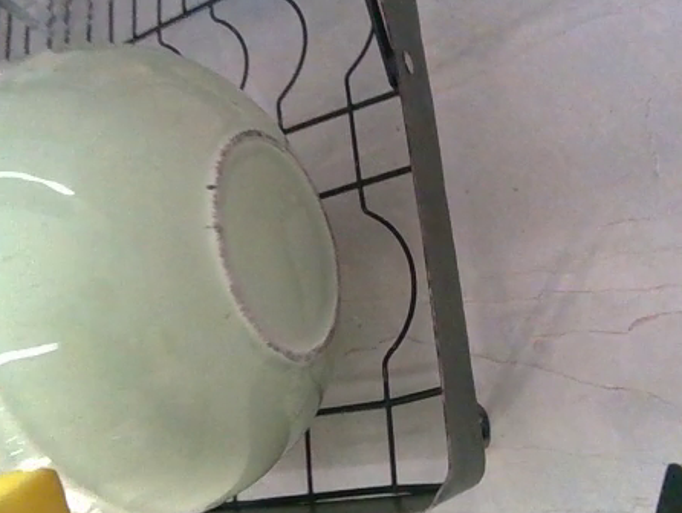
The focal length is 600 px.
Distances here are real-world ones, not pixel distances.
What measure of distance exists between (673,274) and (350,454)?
14.7 centimetres

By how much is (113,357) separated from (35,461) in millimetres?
32

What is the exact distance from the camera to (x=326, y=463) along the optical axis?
0.851ft

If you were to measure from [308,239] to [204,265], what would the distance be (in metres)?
0.050

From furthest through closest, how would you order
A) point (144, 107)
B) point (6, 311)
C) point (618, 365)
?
point (618, 365)
point (144, 107)
point (6, 311)

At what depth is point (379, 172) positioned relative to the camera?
0.920 feet

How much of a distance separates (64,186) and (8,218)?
0.045 feet

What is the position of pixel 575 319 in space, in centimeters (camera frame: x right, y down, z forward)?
(9.0, 2.4, 22.8)

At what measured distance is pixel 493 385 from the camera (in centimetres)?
23.6

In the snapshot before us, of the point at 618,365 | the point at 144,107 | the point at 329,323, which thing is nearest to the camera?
the point at 144,107

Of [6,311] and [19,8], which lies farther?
[19,8]

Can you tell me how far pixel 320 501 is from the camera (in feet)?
0.836

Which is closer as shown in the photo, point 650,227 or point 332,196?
point 650,227

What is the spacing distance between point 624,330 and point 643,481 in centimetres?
5.4

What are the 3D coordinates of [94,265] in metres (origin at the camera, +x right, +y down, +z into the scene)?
(-0.055, 0.002, 0.135)

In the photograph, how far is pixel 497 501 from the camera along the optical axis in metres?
0.226

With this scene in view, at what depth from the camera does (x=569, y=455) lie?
0.717 ft

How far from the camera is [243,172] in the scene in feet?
0.557

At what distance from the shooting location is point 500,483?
227mm

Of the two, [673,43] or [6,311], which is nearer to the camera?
[6,311]

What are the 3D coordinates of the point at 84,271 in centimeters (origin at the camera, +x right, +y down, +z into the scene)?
(-5.7, 0.3, 13.4)

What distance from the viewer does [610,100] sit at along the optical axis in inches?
9.50
